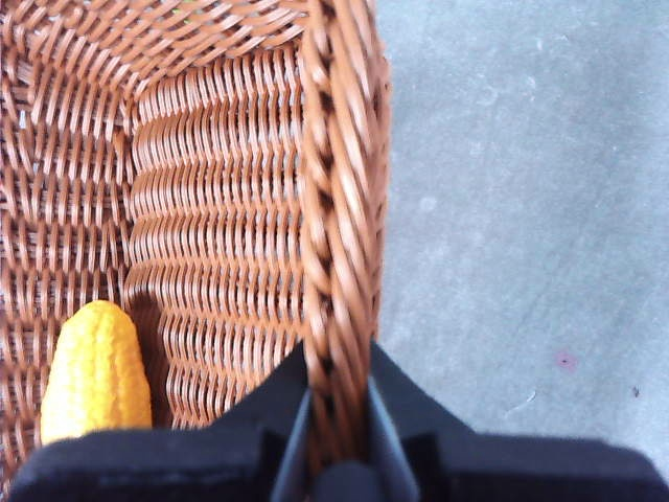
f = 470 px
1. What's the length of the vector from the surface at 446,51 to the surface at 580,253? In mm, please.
164 mm.
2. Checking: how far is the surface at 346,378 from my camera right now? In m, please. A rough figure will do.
0.10 m.
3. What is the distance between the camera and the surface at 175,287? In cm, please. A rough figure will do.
22 cm.
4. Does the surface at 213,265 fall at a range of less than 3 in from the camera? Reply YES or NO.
NO.
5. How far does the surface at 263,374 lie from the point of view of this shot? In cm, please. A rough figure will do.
18 cm.
